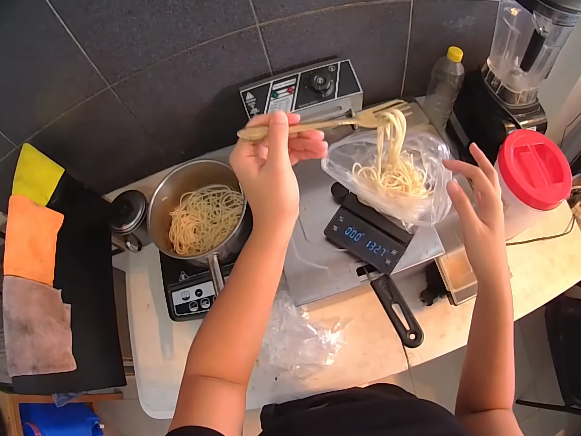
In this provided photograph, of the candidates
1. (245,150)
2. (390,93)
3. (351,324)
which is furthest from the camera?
(390,93)

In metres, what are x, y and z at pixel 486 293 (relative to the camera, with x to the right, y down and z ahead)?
(0.199, 0.076, 0.263)

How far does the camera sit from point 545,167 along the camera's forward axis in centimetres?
43.1

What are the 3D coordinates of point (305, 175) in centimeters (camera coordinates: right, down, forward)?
(2.6, -7.7, 56.3)

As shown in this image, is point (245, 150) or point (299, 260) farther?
point (299, 260)

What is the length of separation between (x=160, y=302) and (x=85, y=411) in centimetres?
89.1

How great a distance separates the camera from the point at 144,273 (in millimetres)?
702

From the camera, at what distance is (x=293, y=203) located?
0.916 feet

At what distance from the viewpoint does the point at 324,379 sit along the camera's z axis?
1.817ft

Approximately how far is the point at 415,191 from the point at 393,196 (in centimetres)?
4.6

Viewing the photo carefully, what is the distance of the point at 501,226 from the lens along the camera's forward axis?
0.256 m

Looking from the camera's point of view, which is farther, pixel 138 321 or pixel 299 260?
pixel 138 321

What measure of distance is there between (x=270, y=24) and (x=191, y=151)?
0.383 metres

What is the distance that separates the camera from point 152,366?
1.961 ft

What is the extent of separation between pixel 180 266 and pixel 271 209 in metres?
0.438

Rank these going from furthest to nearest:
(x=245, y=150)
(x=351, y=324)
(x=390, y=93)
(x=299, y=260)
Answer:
1. (x=390, y=93)
2. (x=351, y=324)
3. (x=299, y=260)
4. (x=245, y=150)

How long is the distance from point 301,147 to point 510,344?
12.30 inches

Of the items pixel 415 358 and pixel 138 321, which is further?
pixel 138 321

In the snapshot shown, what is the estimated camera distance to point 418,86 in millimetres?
677

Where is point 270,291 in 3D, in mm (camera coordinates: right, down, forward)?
(-21, 75, 310)

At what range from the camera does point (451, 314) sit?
1.853 feet

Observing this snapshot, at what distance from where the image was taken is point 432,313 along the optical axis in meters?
0.576

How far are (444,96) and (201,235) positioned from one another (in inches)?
25.08
